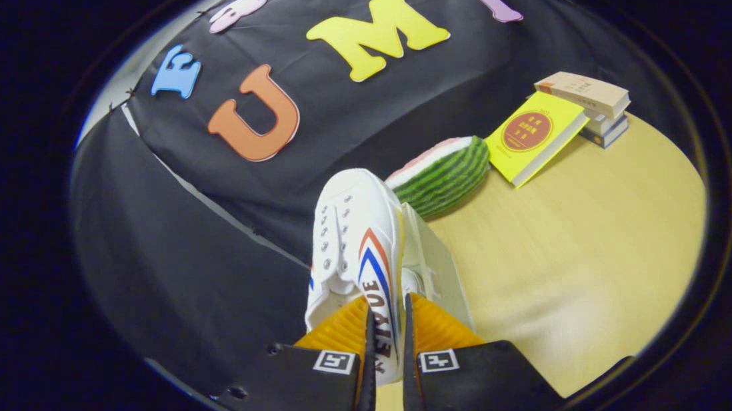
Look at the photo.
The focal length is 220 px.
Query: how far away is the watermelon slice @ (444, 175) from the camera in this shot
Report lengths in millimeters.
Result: 409 mm
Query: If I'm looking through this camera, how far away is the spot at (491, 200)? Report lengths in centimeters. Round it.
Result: 42 cm
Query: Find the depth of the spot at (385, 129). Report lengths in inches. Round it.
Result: 26 in
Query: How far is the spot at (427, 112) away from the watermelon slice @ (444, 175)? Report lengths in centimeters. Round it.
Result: 33 cm
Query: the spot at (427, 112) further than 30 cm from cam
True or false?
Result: True
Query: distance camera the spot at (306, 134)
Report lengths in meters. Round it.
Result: 0.67 m
